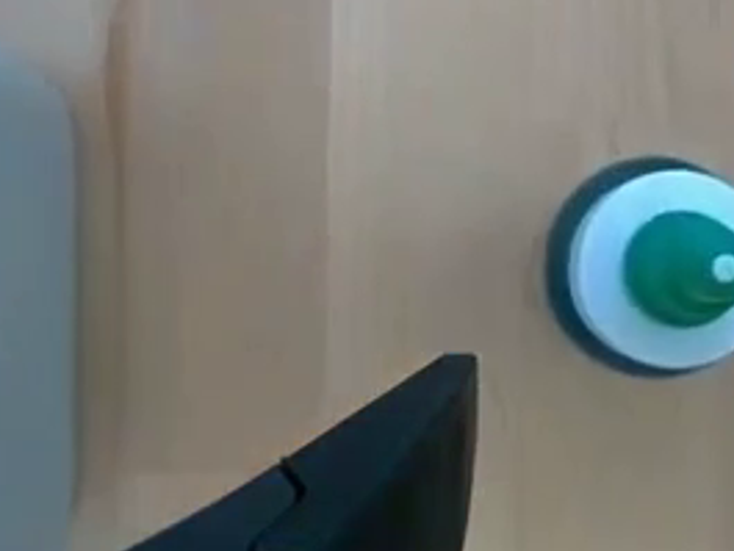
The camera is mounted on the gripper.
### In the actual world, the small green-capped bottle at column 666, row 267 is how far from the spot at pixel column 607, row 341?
Around 1.4 cm

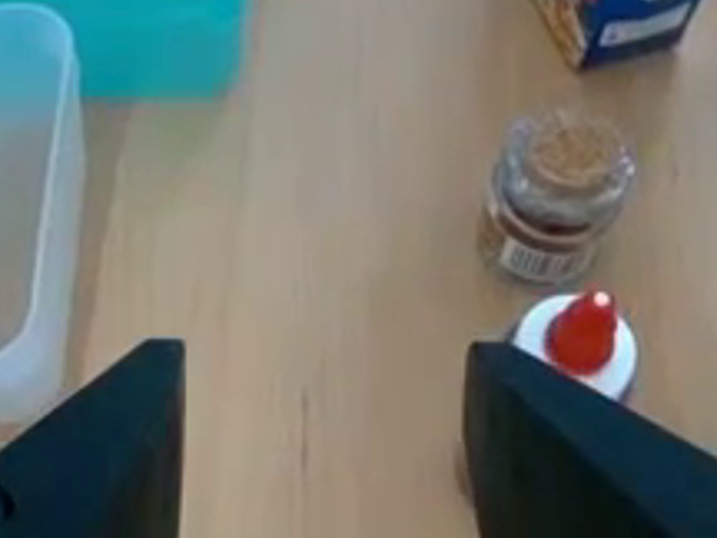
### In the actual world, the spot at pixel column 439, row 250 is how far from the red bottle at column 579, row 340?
Around 12.9 cm

